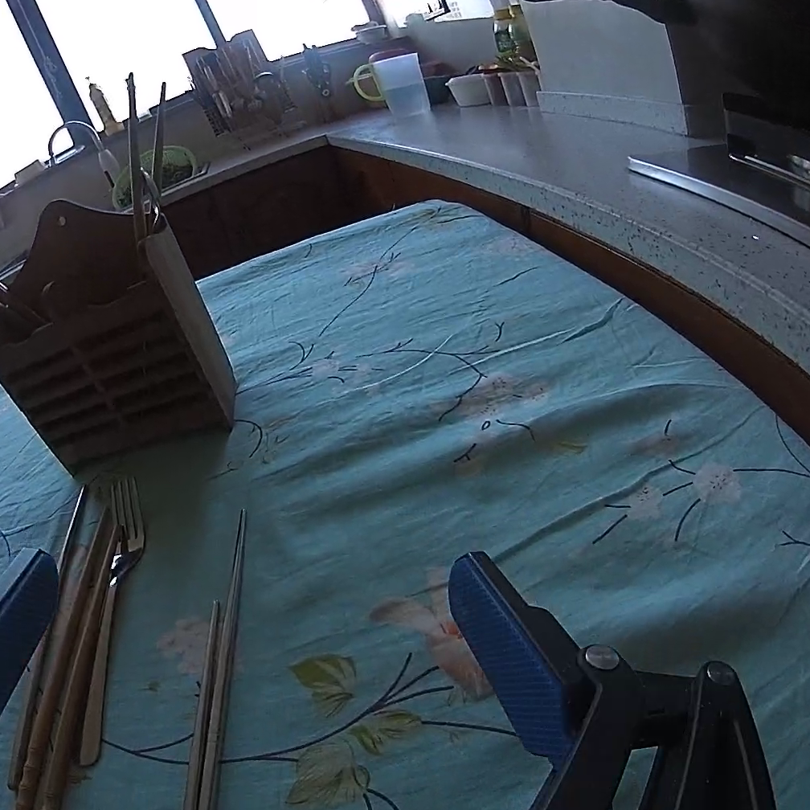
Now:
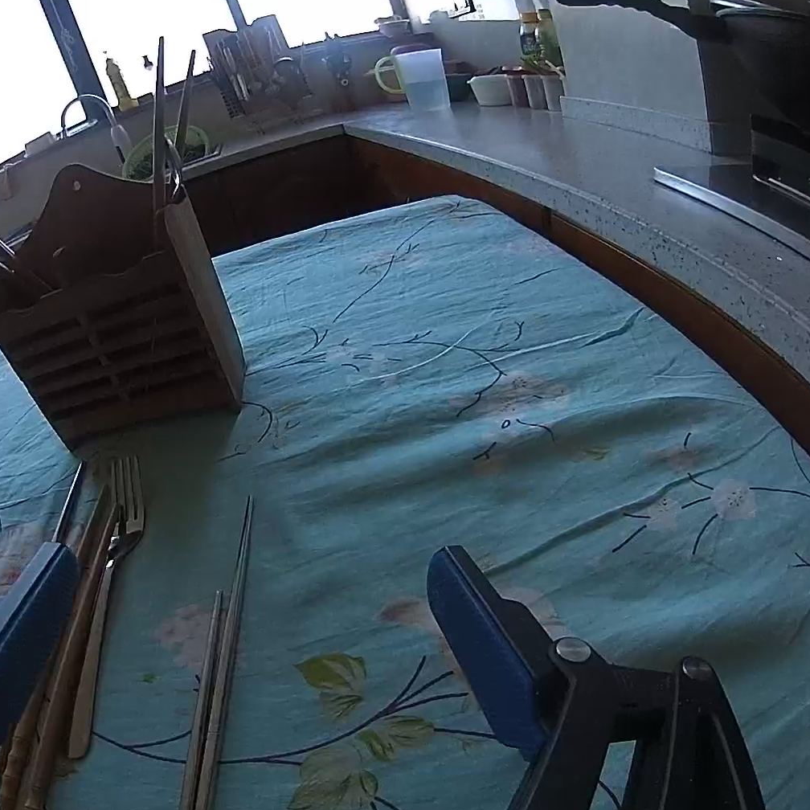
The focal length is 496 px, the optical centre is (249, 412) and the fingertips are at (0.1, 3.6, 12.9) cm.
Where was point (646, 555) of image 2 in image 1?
[627, 544]
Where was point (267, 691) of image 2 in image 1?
[264, 692]
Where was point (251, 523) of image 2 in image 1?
[244, 535]
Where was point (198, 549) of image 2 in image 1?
[195, 563]
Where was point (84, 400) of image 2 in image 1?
[83, 427]
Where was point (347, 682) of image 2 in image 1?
[338, 681]
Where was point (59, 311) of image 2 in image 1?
[53, 343]
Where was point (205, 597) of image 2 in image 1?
[203, 607]
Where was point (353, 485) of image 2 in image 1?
[340, 494]
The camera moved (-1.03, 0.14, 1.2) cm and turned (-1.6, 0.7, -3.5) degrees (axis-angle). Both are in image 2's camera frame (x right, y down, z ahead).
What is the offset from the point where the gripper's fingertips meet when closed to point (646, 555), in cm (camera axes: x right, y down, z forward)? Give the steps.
In image 1: (627, 544)
Lens distortion: too large to triangulate
Estimated depth ≈ 14.7 cm
Right of the camera ≈ 16.1 cm
Down from the camera ≈ 5.8 cm
Offset = (right, down, depth) - fingertips = (16.1, 5.8, 14.7) - (0.1, 3.6, 12.9) = (16.0, 2.2, 1.8) cm
Between the fingers? no
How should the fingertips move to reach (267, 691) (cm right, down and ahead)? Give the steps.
In image 1: (264, 692)
Lens distortion: too large to triangulate
Estimated depth ≈ 16.9 cm
Right of the camera ≈ 0.7 cm
Down from the camera ≈ 10.7 cm
Offset = (right, down, depth) - fingertips = (0.7, 10.7, 16.9) - (0.1, 3.6, 12.9) = (0.6, 7.1, 4.0) cm
Between the fingers? no
